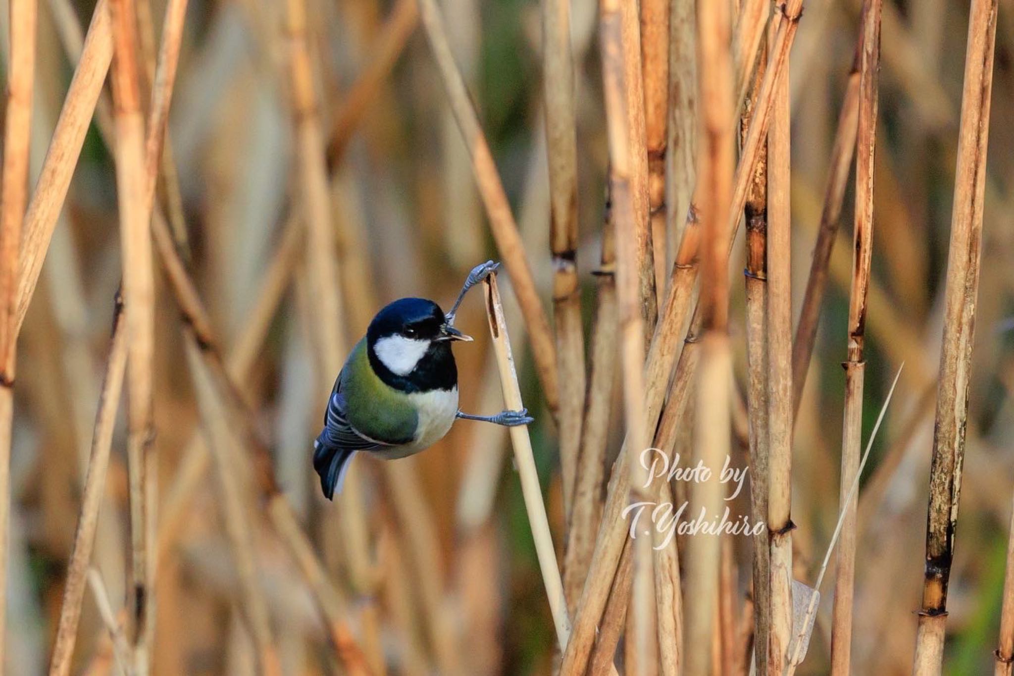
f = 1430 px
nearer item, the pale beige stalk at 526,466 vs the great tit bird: the pale beige stalk
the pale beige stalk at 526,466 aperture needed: 0.4 centimeters
